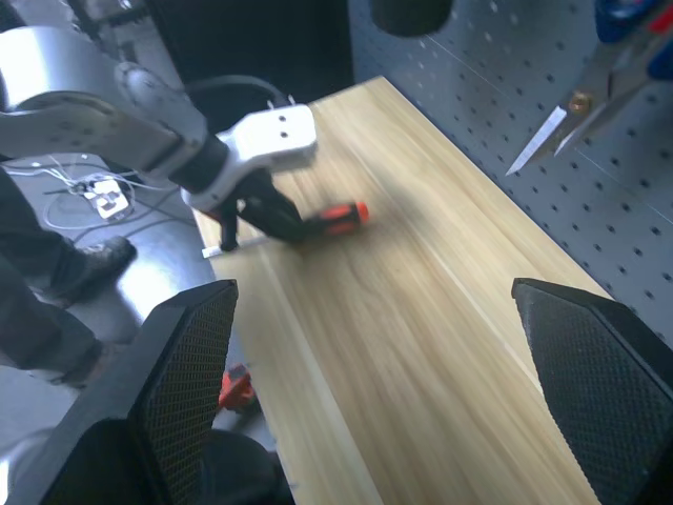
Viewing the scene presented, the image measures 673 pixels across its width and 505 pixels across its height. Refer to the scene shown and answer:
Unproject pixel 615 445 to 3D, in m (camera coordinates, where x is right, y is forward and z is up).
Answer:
(0.047, 0.067, -0.032)

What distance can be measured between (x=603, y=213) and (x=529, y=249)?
0.073 meters

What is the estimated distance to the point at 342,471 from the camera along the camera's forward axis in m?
0.289

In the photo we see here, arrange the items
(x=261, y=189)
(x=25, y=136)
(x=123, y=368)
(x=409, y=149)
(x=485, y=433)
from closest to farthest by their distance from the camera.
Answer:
(x=123, y=368) < (x=25, y=136) < (x=485, y=433) < (x=261, y=189) < (x=409, y=149)

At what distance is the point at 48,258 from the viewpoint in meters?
1.117

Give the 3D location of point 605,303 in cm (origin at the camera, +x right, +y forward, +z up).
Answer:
(5.1, 7.6, -1.0)

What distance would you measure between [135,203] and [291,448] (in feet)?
4.534

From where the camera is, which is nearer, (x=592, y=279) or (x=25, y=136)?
(x=25, y=136)

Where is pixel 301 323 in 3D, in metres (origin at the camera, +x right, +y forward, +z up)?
(-0.026, 0.360, -0.062)

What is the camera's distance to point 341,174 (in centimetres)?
46.1

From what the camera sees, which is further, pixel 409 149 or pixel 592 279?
pixel 409 149

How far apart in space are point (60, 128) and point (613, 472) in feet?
0.891

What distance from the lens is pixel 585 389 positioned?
2.96 inches

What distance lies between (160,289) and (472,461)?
1.138 meters

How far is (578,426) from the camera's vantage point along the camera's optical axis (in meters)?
0.077

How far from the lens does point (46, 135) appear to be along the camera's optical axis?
22.5 centimetres

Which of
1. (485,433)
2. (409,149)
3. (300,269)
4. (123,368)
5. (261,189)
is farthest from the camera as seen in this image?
(409,149)

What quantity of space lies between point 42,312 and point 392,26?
2.988 feet

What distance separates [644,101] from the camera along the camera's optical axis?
0.801 ft

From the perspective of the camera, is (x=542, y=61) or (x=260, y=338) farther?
(x=260, y=338)

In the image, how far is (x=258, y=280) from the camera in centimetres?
39.2

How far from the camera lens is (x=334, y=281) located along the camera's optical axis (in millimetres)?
380

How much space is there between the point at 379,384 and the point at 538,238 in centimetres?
19.9
